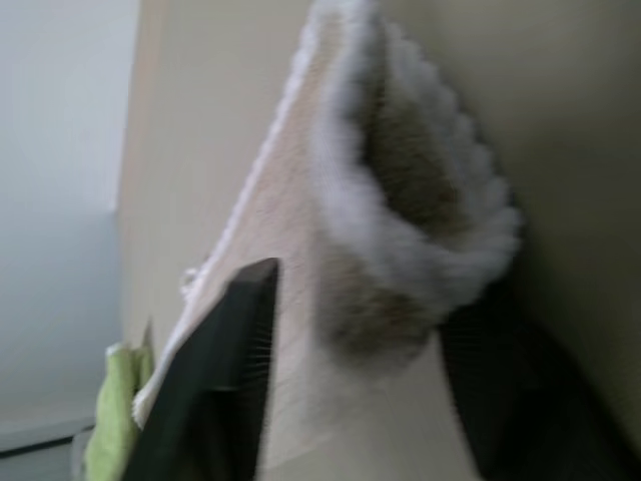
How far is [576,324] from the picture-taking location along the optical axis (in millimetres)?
69

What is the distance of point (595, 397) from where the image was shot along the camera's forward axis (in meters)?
0.061

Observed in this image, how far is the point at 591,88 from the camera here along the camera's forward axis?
0.065 meters

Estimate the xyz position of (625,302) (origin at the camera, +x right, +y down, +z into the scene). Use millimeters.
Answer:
(51, 10, 64)

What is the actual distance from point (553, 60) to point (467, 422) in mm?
66

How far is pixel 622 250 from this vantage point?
6.4cm

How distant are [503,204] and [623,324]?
0.028m

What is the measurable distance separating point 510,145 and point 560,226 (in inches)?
0.69

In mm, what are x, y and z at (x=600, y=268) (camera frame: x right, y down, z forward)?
(48, 5, 66)

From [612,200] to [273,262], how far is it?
0.060m

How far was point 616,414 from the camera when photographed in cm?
6.5

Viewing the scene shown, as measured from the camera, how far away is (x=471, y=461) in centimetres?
7.1

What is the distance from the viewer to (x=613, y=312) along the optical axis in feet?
0.215

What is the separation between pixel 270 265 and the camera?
0.078m

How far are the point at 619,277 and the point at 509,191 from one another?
0.075 ft

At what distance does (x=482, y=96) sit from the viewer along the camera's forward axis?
7.8cm

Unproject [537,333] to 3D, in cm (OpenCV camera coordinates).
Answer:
(3.8, 1.6, 6.8)

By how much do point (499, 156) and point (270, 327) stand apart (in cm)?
5.5
